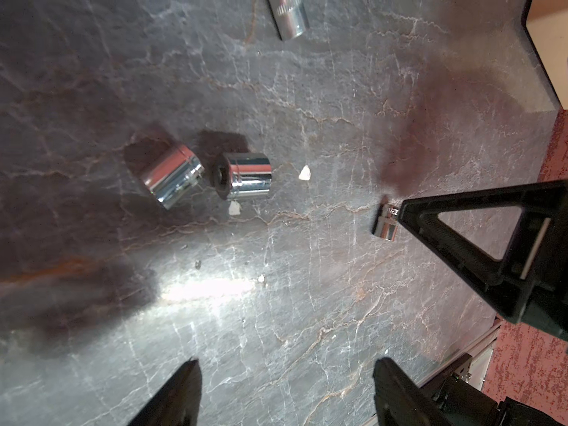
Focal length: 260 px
Give an estimate of the overall length of the shiny socket near (243, 172). Use inches. Tell me briefly.
Answer: Around 1.0 inches long.
